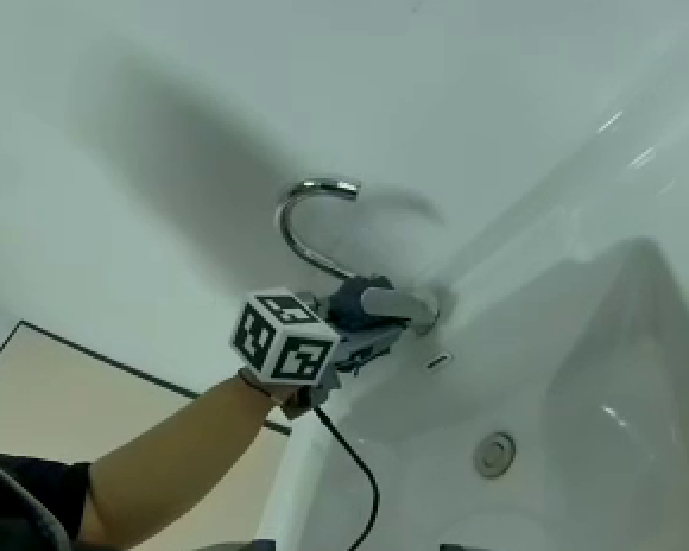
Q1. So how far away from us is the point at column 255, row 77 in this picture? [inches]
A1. around 16.0in

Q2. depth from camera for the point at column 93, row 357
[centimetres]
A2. around 106.4cm

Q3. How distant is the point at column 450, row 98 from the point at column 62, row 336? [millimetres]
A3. around 1316mm

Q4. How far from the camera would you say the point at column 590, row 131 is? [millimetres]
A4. around 334mm

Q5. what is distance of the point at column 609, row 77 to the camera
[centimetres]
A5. around 29.5cm

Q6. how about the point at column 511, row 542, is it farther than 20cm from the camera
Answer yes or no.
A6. yes

